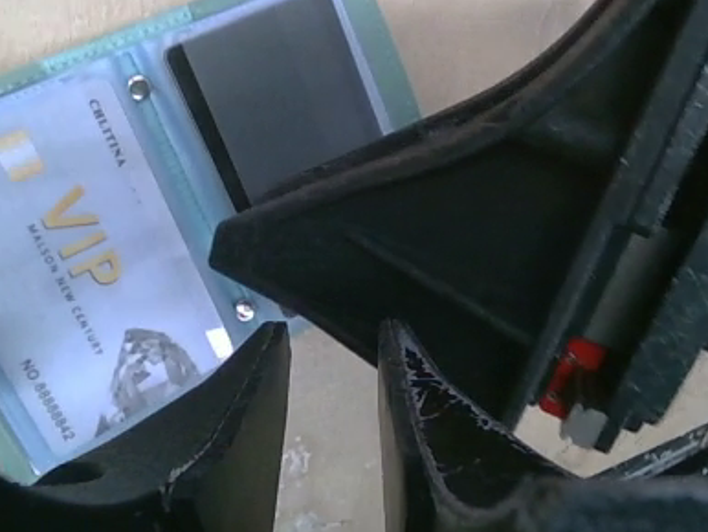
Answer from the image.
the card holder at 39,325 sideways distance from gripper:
left 8.0 cm
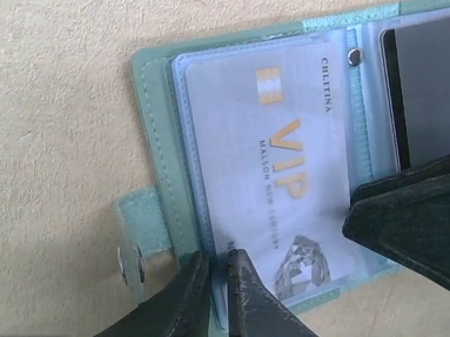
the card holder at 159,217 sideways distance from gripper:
left 1.9 cm
